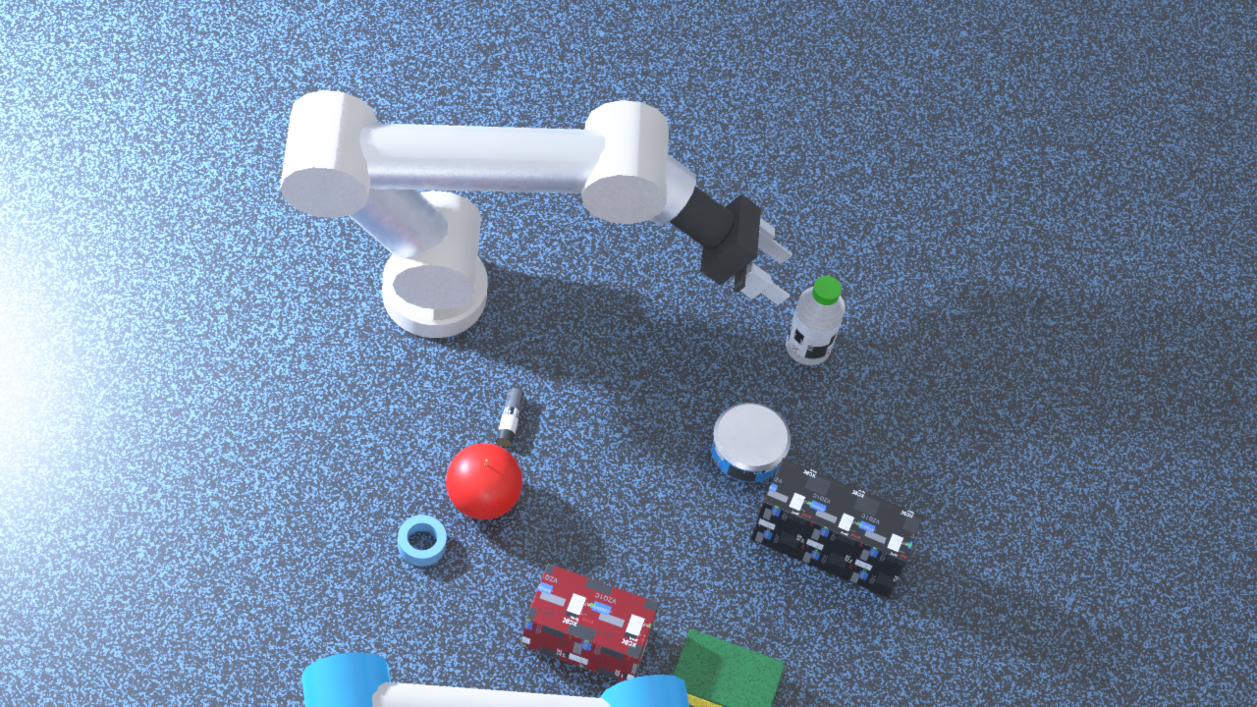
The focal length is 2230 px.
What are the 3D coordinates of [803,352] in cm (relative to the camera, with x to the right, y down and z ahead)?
(19.7, -0.2, 249.8)

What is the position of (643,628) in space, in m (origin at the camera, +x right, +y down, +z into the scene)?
(0.015, 0.279, 2.257)

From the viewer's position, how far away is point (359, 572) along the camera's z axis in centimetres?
233.1

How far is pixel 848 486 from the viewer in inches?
92.13

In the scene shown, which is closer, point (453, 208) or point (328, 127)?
point (328, 127)

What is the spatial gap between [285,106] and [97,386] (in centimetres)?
42.8

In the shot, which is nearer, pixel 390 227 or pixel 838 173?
pixel 390 227

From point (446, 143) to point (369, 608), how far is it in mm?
487

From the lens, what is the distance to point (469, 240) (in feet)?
7.935

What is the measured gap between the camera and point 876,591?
237.7cm

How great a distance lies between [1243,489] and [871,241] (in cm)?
50.8

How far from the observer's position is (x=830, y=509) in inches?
91.50

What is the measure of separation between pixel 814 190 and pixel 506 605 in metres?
0.658

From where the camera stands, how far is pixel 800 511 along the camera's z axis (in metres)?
2.319

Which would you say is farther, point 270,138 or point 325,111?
point 270,138

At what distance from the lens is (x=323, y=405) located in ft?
7.970

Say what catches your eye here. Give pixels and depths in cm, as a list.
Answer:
- can [749, 442]: 241.9 cm
- box [836, 527]: 231.3 cm

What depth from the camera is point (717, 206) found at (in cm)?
239.7
